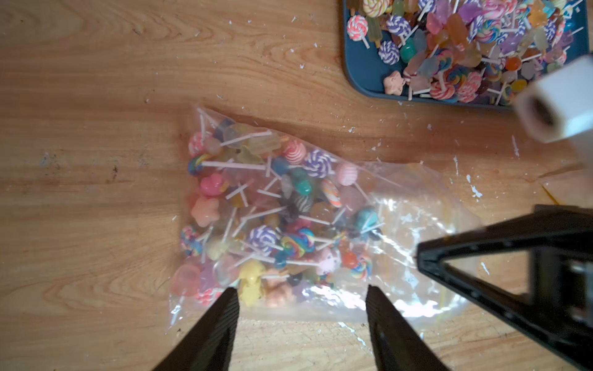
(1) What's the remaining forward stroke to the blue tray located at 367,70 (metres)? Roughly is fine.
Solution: roughly 0.19 m
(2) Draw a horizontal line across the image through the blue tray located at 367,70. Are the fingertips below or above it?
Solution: below
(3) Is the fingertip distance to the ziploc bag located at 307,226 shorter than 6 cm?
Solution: no
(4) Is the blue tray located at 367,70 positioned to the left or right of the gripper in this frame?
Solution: right
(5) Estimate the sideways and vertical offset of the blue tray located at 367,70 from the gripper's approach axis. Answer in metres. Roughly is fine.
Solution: 0.07 m to the right, 0.08 m up
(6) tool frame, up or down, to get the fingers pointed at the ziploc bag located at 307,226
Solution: down
